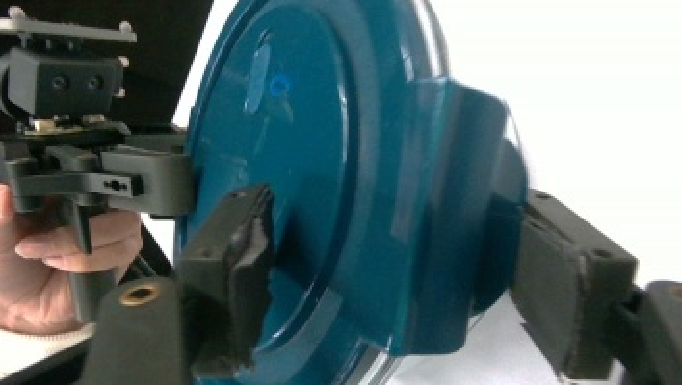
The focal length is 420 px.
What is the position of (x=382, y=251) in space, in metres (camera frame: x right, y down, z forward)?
(0.008, 0.011, 0.077)

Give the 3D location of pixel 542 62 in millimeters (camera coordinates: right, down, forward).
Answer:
(71, -46, 145)

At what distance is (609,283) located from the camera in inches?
2.57

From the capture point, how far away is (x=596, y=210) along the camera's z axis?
123 mm

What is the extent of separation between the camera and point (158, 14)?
1.077m

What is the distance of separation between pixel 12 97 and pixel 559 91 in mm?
243

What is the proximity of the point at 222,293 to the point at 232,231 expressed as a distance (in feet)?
0.041

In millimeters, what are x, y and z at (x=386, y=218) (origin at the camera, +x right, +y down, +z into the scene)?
(8, 5, 76)

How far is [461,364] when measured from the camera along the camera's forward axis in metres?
0.142

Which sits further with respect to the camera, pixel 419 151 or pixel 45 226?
pixel 45 226

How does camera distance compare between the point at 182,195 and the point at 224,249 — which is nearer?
the point at 224,249

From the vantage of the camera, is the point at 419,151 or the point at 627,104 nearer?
the point at 419,151

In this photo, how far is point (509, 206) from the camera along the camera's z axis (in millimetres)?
88

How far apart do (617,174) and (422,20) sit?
8.4cm

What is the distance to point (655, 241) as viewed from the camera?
109 millimetres

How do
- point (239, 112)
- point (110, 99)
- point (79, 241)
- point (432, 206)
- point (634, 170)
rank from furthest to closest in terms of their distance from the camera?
1. point (110, 99)
2. point (79, 241)
3. point (239, 112)
4. point (634, 170)
5. point (432, 206)

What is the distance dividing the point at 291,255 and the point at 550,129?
97 millimetres

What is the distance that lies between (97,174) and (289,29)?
10.9 cm

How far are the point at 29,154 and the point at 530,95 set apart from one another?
8.29 inches

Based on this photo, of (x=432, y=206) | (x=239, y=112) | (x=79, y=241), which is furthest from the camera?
(x=79, y=241)

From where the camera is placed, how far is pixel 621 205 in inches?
4.64

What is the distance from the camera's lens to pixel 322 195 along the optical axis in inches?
3.54

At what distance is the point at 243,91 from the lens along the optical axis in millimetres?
144
